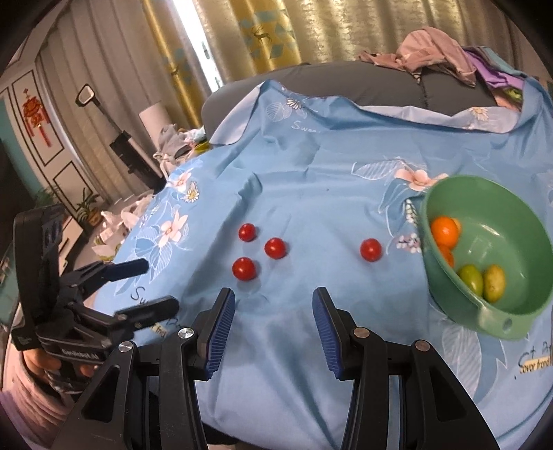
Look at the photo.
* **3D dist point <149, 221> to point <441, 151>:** 71.5 cm
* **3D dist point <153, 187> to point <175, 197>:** 111.8 cm
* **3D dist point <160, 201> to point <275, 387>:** 49.7 cm
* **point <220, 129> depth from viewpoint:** 65.1 cm
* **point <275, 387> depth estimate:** 16.5 cm
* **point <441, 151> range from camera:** 34.5 cm
